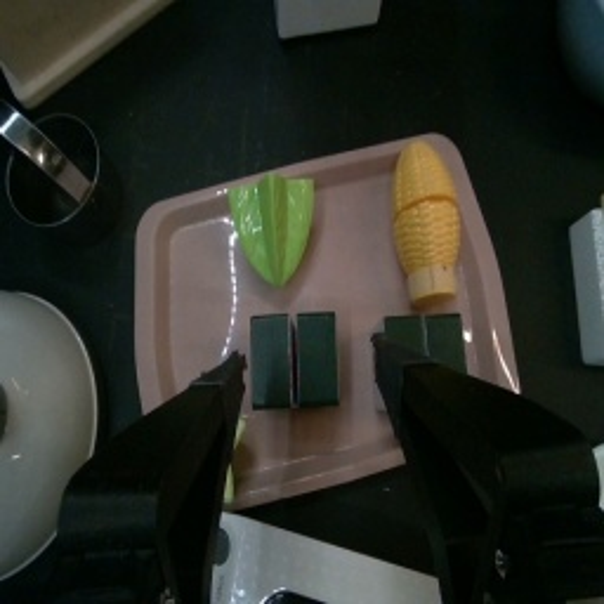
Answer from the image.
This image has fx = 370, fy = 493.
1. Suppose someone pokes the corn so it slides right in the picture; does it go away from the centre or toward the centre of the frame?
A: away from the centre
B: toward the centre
A: away from the centre
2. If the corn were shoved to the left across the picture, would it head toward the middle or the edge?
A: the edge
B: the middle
B: the middle
